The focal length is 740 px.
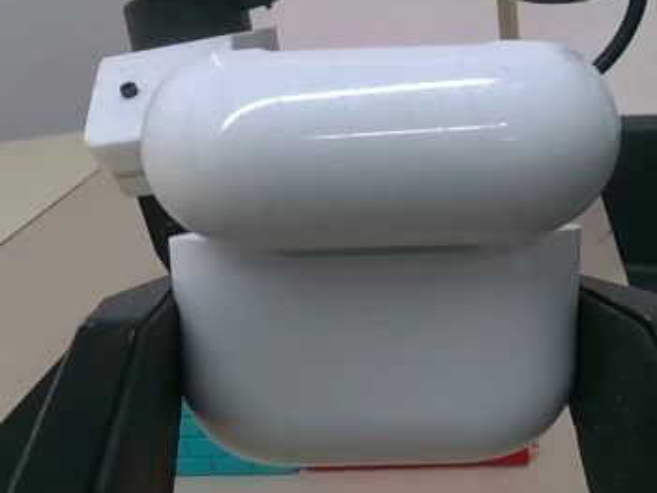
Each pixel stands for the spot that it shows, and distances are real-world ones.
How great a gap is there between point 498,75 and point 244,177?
1.04 inches

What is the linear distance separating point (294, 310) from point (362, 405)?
0.54 inches

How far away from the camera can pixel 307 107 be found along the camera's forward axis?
71 millimetres

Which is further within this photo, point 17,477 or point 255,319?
point 255,319

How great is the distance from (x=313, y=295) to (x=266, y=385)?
13mm

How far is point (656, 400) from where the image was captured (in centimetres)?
7.1

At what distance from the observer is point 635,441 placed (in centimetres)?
7.5

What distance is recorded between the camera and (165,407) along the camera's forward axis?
0.280 ft

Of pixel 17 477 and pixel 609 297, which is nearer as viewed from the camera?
pixel 17 477

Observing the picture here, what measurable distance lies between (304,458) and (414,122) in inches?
1.73

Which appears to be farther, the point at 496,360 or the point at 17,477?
the point at 496,360

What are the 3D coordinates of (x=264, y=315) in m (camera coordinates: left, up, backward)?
(0.008, -0.008, -0.086)

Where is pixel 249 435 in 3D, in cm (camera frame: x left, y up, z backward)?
(1.0, -2.3, -8.9)

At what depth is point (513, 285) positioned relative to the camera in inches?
3.30

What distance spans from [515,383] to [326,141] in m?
0.04

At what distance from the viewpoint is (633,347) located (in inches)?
3.02

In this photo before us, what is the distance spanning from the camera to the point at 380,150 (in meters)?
0.07

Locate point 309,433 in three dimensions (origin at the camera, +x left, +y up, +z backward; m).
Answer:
(0.002, -0.023, -0.088)

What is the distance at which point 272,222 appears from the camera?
0.242 feet

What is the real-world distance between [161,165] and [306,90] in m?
0.02

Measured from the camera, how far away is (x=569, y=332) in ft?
0.29
